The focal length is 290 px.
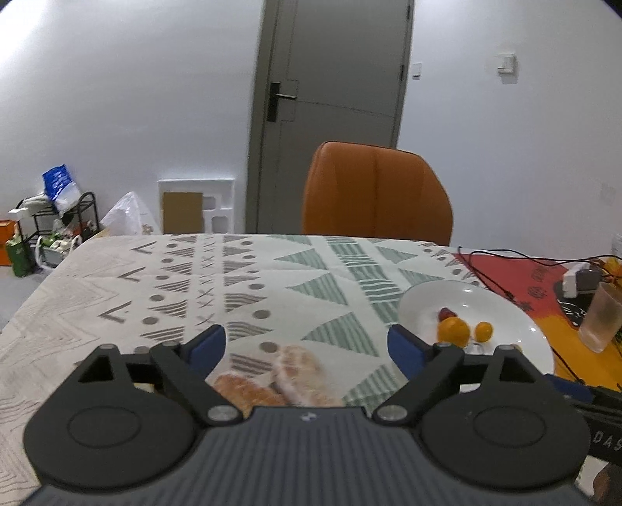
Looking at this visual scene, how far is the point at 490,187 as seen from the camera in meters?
0.957

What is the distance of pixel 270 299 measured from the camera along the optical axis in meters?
0.334

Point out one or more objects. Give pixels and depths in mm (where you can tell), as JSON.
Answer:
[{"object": "orange chair", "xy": [375, 195], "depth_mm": 795}, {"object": "white charger", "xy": [577, 280]}, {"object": "frosted cup", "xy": [601, 317]}, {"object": "plate", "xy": [517, 311], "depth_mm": 307}]

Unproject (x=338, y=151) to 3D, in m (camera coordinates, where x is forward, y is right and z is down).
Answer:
(0.724, 0.079, -0.286)

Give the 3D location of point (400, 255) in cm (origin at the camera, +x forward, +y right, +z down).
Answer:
(49.8, 16.5, -0.9)

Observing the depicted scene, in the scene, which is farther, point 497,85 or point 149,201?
point 149,201

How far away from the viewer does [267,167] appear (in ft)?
5.245

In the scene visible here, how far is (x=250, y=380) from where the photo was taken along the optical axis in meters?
0.216

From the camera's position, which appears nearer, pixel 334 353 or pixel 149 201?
pixel 334 353

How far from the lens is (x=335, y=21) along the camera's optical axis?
4.045 feet

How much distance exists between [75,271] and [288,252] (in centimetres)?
34.5

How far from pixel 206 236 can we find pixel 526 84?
113.0cm

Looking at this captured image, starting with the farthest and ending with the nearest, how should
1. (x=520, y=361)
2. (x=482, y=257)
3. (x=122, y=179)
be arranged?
(x=122, y=179) > (x=482, y=257) > (x=520, y=361)

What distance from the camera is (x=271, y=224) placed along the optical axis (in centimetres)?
176.2

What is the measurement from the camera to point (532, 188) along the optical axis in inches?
29.24

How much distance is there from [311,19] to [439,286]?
1.639 metres

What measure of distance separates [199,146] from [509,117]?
1.526m

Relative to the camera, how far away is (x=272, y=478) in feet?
0.132
